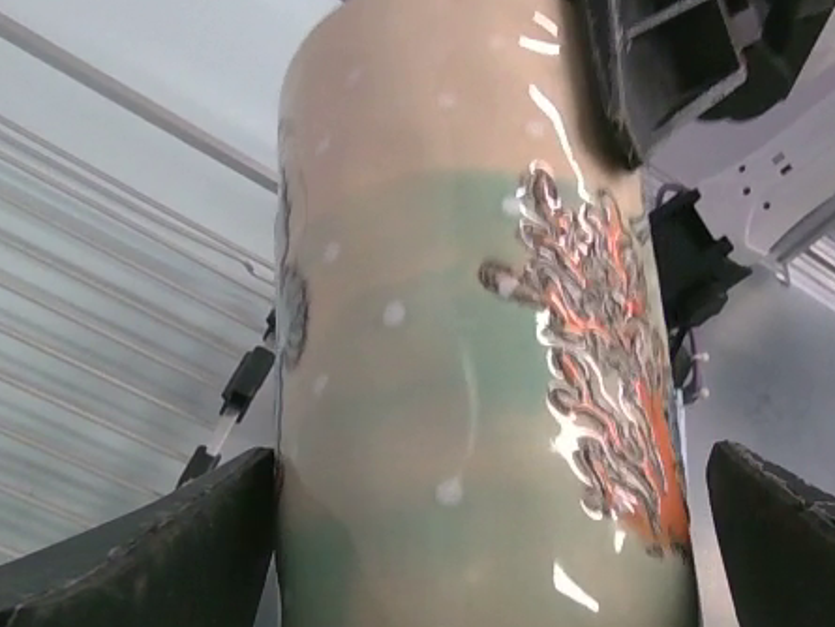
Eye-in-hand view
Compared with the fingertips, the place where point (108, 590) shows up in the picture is lower.
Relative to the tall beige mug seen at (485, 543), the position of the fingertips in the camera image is higher.
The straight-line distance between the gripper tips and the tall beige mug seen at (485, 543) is 43 mm.
